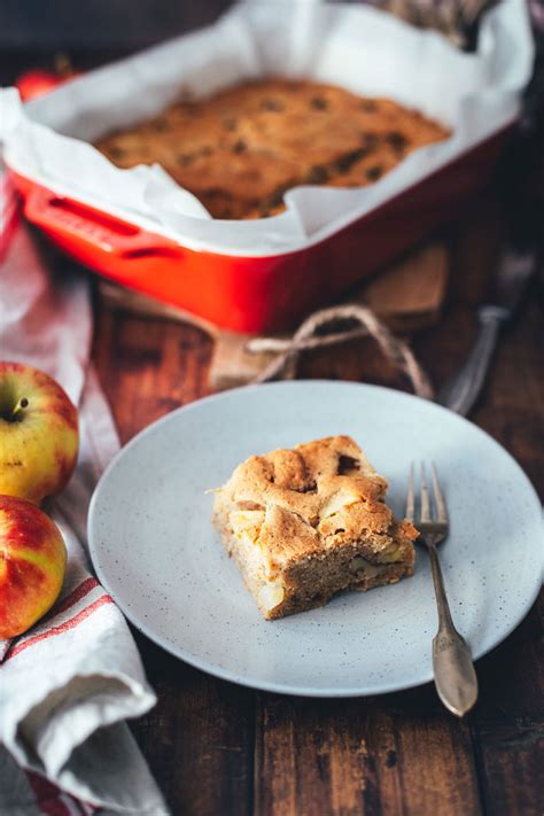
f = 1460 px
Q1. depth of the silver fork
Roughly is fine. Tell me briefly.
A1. About 0.75 m from the camera.

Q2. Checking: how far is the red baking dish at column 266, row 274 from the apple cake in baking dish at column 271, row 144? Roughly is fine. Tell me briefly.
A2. Just about 0.18 m.

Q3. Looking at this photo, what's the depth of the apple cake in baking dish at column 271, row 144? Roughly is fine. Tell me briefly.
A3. Estimated at 1.07 m.

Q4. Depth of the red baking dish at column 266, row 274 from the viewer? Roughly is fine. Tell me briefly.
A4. 0.92 m.

